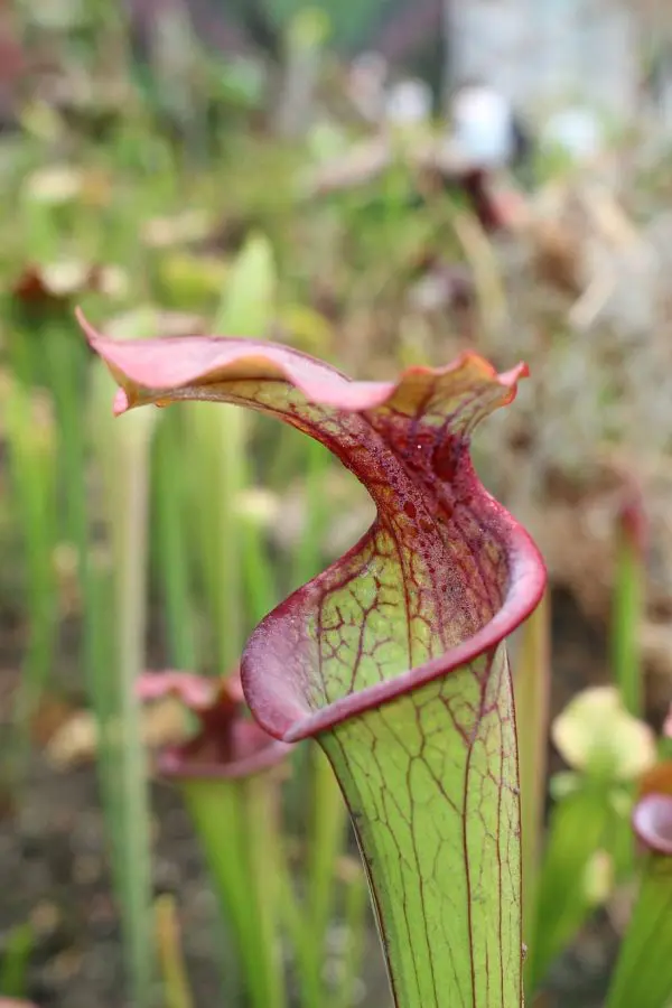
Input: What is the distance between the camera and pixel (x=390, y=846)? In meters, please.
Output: approximately 0.222 m
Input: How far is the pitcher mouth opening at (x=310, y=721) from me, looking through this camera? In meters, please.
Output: approximately 0.213 m
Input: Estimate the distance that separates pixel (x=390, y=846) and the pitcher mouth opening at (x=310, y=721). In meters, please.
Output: approximately 0.027 m
